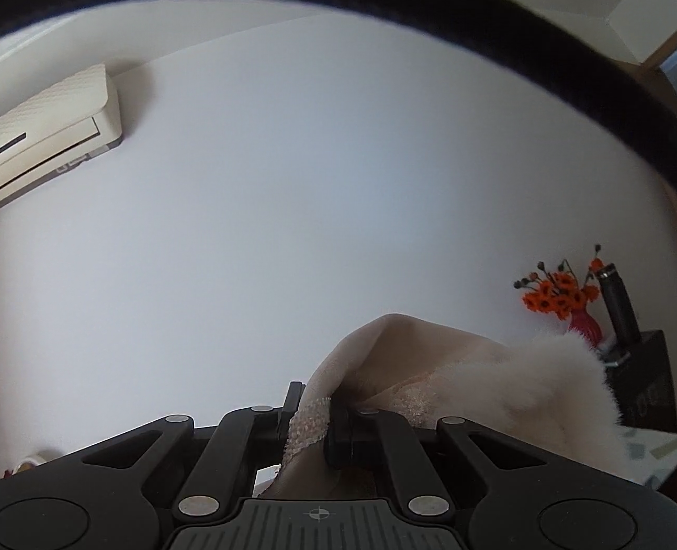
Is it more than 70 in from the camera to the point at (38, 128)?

No

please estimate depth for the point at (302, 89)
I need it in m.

1.175 m

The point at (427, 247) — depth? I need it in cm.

108.3 cm

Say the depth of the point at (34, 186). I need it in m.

1.114 m

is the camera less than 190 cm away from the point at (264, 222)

Yes

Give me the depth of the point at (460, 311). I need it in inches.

41.4 in

